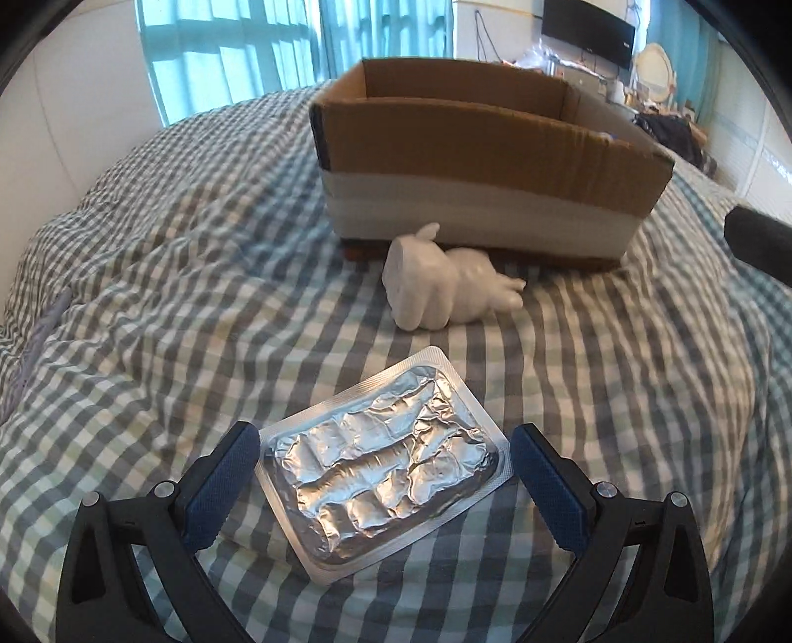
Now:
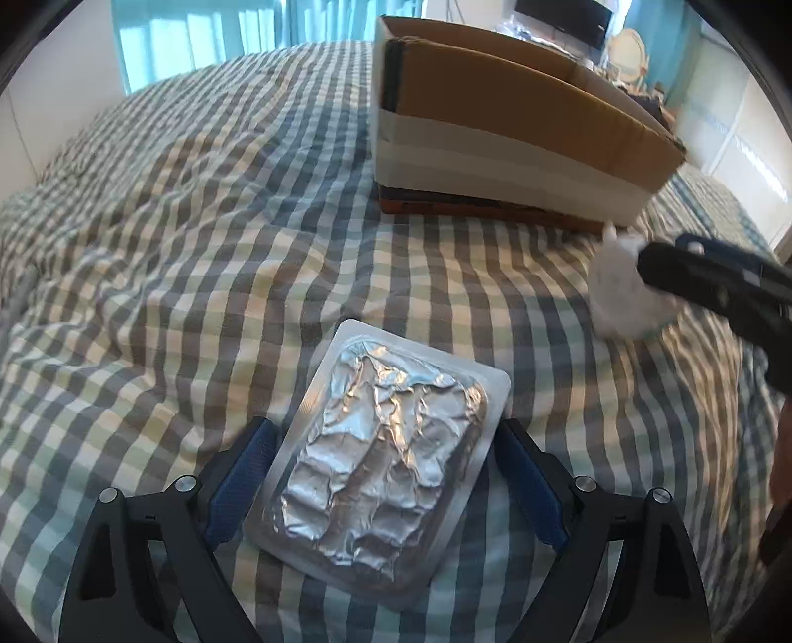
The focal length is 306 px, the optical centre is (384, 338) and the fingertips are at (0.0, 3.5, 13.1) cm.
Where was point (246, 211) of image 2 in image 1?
[224, 263]
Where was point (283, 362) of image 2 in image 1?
[230, 391]
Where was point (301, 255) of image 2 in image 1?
[258, 305]
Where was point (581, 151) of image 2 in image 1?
[539, 182]
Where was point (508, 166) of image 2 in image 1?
[460, 208]
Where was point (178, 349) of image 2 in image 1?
[160, 372]
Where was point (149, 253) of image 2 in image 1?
[155, 292]
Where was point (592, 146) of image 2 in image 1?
[551, 175]
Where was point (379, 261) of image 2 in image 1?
[322, 310]
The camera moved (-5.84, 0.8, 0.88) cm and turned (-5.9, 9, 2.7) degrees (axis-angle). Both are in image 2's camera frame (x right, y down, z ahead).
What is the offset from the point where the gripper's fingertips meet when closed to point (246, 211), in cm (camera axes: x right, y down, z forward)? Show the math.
Match in image 1: (224, 263)
Lens distortion: too large to triangulate
Estimated depth ~ 14.6 cm
Right of the camera ~ -7.6 cm
Down from the camera ~ -7.0 cm
Offset = (right, down, depth) - fingertips = (-7.6, -7.0, 14.6) - (0.0, 3.5, 13.1) = (-7.6, -10.5, 1.5) cm
Between the fingers? no
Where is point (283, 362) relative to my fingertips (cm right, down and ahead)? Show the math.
Match in image 1: (230, 391)
Lens distortion: too large to triangulate
Estimated depth ~ 12.1 cm
Right of the camera ~ -4.2 cm
Down from the camera ~ 1.0 cm
Offset = (right, down, depth) - fingertips = (-4.2, 1.0, 12.1) - (0.0, 3.5, 13.1) = (-4.2, -2.5, -1.0) cm
Between the fingers? no
